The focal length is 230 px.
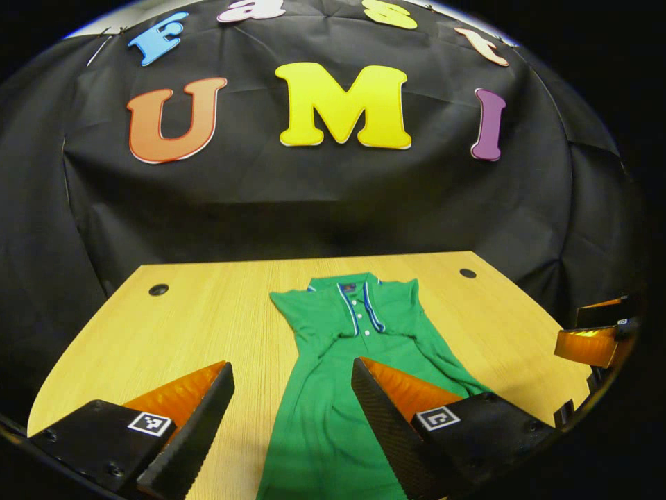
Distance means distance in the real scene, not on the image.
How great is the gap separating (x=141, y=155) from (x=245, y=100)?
0.33 m

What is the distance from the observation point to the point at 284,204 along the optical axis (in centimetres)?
51.4

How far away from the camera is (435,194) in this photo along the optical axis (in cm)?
55.2

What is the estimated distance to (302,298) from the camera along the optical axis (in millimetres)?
383

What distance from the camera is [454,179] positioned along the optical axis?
535 millimetres

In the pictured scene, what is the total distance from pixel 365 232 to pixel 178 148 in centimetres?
55.5

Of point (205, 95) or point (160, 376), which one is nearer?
point (160, 376)

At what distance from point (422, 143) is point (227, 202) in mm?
527

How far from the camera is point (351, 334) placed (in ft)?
1.03

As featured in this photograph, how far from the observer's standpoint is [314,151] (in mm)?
469

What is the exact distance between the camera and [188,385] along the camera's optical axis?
73 mm

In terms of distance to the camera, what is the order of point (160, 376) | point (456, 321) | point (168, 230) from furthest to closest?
point (168, 230) → point (456, 321) → point (160, 376)

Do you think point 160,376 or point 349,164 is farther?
point 349,164

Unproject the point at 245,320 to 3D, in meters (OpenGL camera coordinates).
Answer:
(-0.141, -0.133, -0.325)

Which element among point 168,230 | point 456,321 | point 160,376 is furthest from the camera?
point 168,230

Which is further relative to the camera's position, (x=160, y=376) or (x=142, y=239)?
(x=142, y=239)

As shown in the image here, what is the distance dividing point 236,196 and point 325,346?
42.8 cm

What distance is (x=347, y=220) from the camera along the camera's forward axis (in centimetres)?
56.4

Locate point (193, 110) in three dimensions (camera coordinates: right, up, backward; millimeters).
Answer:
(-330, 408, -364)

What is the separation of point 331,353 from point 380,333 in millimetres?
87

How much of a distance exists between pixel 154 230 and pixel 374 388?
2.154ft

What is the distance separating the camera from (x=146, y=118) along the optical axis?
0.33m

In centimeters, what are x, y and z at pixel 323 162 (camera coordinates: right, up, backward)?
(-1.6, 23.6, -48.5)
